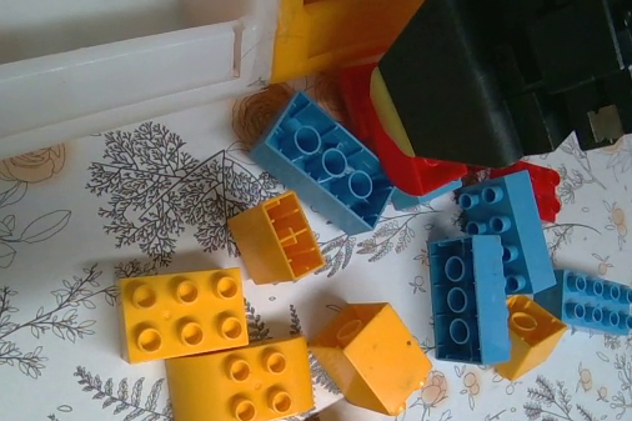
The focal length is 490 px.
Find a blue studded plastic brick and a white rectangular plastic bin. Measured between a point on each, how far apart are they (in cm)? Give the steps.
Blue studded plastic brick: pixel (316, 159), depth ≈ 21.6 cm
White rectangular plastic bin: pixel (83, 29), depth ≈ 19.5 cm
Difference across the image ≈ 10.8 cm
Depth difference = 21.6 − 19.5 = 2.1 cm
Total distance = √(difference across the image² + depth difference²) = √(10.8² + 2.1²) = 11.0 cm
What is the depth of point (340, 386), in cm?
23.0
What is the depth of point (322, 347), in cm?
21.7
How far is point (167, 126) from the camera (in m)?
0.210
